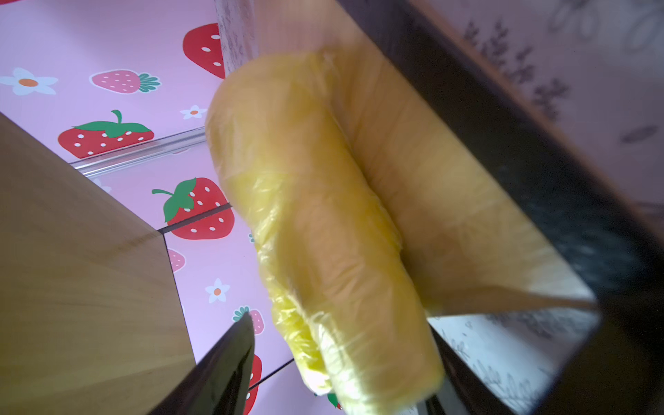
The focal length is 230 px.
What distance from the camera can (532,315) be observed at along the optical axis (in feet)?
0.23

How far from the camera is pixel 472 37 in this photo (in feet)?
0.18

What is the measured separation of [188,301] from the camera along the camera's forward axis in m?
0.64

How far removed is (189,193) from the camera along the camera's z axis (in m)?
0.67

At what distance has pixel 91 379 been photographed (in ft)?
0.41

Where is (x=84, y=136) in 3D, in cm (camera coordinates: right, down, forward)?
(-53.4, -13.8, 51.0)

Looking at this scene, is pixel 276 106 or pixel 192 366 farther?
pixel 192 366

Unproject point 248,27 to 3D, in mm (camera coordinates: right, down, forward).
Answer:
(-75, -155, 219)

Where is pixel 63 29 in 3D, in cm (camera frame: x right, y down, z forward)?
(-35.1, -21.5, 30.9)

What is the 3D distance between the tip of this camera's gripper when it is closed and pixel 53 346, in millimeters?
132

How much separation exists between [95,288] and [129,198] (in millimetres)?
614

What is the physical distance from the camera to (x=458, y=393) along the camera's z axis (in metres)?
0.06

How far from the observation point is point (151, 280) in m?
0.23

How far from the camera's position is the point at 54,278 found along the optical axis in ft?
0.41

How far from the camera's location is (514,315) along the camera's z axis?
0.252ft

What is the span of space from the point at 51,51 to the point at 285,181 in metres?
0.49

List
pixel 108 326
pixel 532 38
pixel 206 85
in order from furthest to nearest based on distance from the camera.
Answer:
1. pixel 206 85
2. pixel 108 326
3. pixel 532 38

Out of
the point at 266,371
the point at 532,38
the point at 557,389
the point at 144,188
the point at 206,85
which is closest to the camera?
the point at 532,38

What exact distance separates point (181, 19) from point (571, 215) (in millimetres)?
495

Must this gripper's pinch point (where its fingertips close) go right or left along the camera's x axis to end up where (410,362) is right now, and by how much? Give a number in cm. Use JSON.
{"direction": "right", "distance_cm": 2.2}

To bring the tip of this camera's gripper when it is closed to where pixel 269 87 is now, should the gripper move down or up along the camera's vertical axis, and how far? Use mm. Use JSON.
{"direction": "up", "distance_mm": 89}

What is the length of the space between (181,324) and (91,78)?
0.42m

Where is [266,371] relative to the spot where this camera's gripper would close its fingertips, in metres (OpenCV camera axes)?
(-0.180, 0.413, 0.590)

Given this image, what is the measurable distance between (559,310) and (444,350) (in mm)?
33

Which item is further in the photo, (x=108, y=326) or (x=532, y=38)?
(x=108, y=326)

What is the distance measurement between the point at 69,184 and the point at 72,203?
0.01 m

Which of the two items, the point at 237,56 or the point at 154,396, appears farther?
the point at 237,56
